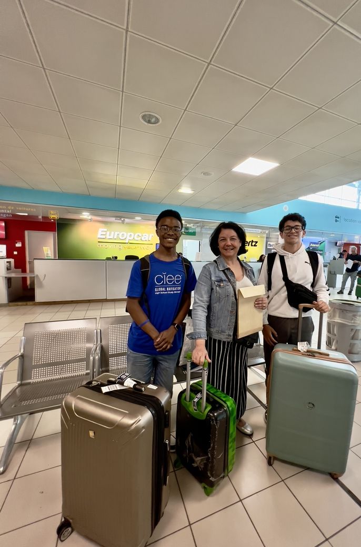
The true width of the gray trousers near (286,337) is 38 cm.
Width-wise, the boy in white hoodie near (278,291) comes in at 57 cm.
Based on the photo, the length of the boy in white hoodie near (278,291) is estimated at 170 cm.
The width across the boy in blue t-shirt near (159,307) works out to 43 cm.
